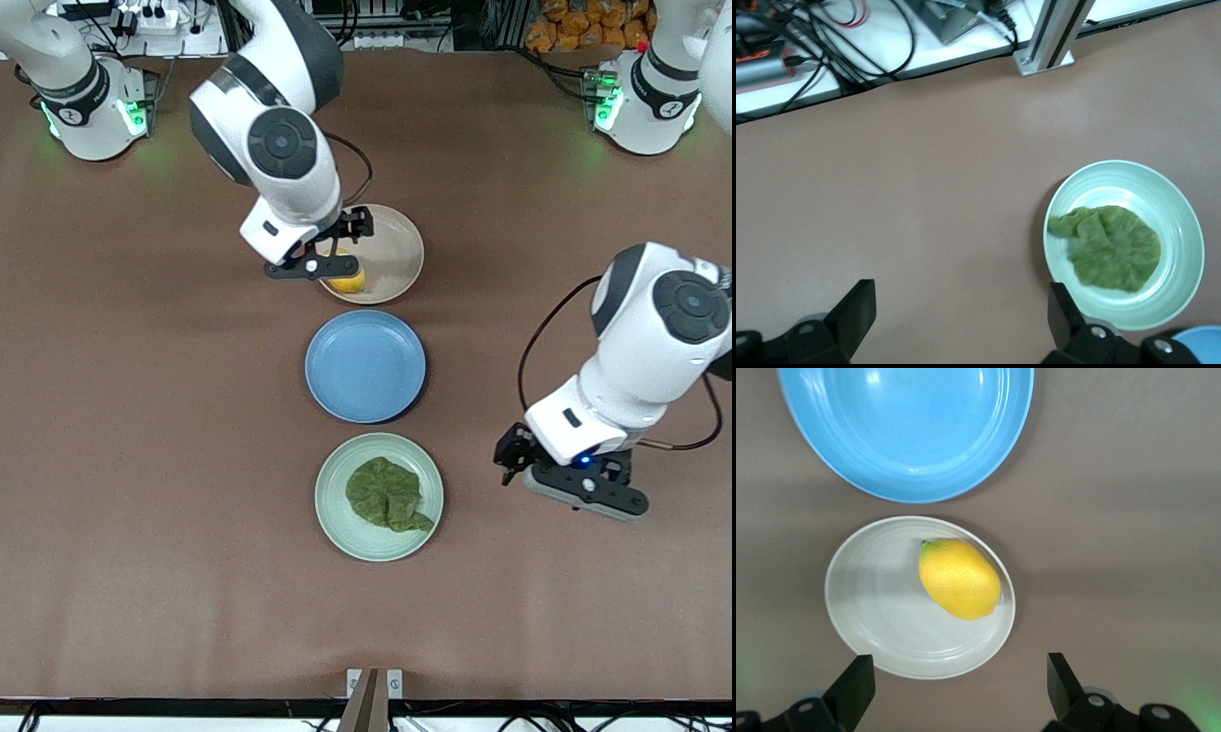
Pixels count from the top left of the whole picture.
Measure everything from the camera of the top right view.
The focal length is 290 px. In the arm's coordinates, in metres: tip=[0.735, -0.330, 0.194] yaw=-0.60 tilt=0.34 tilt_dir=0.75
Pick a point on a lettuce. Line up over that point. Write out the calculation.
Lettuce: at (1115, 248)
Where the gripper would land: (960, 276)
Error right in the image ≈ 0.186 m
Error up in the image ≈ 0.029 m
Image right, in the arm's axes = (cos(yaw), sin(yaw)) = (cos(-0.60), sin(-0.60)) = (0.825, -0.565)
Image up, in the arm's axes = (-sin(yaw), cos(yaw)) = (0.565, 0.825)
Move = error right × image right + error up × image up = 0.186 × (0.825, -0.565) + 0.029 × (0.565, 0.825) = (0.170, -0.081) m
Target = tip + move = (0.735, -0.330) + (0.170, -0.081) = (0.905, -0.411) m
Length of the move = √(0.170² + (-0.081)²) = 0.188 m
Lined up to begin with (within 0.02 m)? 0.188 ≥ 0.02, so no
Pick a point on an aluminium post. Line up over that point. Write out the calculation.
Aluminium post: at (1049, 38)
Where the gripper would land: (960, 276)
Error right in the image ≈ 0.107 m
Error up in the image ≈ 0.274 m
Image right, in the arm's axes = (cos(yaw), sin(yaw)) = (cos(-0.60), sin(-0.60)) = (0.825, -0.565)
Image up, in the arm's axes = (-sin(yaw), cos(yaw)) = (0.565, 0.825)
Move = error right × image right + error up × image up = 0.107 × (0.825, -0.565) + 0.274 × (0.565, 0.825) = (0.243, 0.166) m
Target = tip + move = (0.735, -0.330) + (0.243, 0.166) = (0.978, -0.164) m
Length of the move = √(0.243² + 0.166²) = 0.294 m
Lined up to begin with (within 0.02 m)? 0.294 ≥ 0.02, so no
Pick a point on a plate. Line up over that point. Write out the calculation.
Plate: at (1182, 221)
Where the gripper would land: (960, 276)
Error right in the image ≈ 0.277 m
Error up in the image ≈ 0.060 m
Image right, in the arm's axes = (cos(yaw), sin(yaw)) = (cos(-0.60), sin(-0.60)) = (0.825, -0.565)
Image up, in the arm's axes = (-sin(yaw), cos(yaw)) = (0.565, 0.825)
Move = error right × image right + error up × image up = 0.277 × (0.825, -0.565) + 0.060 × (0.565, 0.825) = (0.262, -0.107) m
Target = tip + move = (0.735, -0.330) + (0.262, -0.107) = (0.997, -0.437) m
Length of the move = √(0.262² + (-0.107)²) = 0.283 m
Lined up to begin with (within 0.02 m)? 0.283 ≥ 0.02, so no
